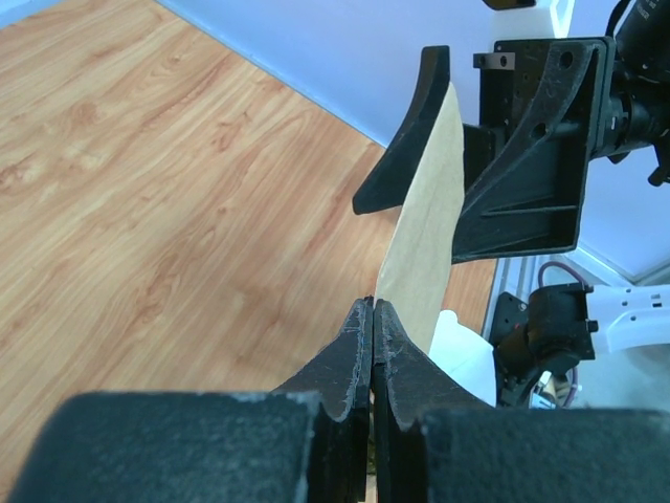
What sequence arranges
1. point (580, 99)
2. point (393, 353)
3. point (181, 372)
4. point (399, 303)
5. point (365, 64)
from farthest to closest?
point (365, 64) > point (181, 372) > point (580, 99) > point (399, 303) > point (393, 353)

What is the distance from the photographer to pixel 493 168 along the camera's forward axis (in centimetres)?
21.3

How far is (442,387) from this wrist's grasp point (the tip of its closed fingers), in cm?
7.1

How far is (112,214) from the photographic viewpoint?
1.653 ft

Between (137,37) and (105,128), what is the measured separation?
0.582 ft

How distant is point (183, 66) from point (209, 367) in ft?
1.406

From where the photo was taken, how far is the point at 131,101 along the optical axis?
590 mm

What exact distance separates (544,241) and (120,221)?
435mm

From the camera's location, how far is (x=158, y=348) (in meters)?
0.450

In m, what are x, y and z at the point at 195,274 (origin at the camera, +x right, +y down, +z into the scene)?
(-0.149, 0.024, 0.502)

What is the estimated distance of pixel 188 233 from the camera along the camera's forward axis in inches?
20.64

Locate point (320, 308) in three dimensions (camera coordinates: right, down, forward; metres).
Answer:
(-0.015, 0.067, 0.534)

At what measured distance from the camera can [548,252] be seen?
0.226 m

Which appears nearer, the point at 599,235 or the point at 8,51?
the point at 8,51

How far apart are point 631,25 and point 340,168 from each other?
44.8cm

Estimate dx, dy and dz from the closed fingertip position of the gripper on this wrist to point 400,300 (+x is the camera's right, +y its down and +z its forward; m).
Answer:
(0.010, -0.002, 0.004)

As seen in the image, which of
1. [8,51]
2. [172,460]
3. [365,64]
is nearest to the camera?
[172,460]

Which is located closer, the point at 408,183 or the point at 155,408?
the point at 155,408

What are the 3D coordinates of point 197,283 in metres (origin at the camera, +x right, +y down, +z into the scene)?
(-0.145, 0.034, 0.497)

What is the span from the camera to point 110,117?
0.566m

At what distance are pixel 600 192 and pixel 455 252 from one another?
24.09 inches

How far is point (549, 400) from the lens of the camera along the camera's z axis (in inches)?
22.76

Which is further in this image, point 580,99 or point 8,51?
point 8,51

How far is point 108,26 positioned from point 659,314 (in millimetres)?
760

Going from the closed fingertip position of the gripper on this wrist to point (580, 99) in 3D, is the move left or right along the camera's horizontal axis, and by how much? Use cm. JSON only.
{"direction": "right", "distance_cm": 10.0}

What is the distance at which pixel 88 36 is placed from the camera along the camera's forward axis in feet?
2.027

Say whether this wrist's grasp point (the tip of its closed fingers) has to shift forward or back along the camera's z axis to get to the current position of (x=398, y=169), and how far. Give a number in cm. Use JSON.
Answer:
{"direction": "forward", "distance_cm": 15.4}
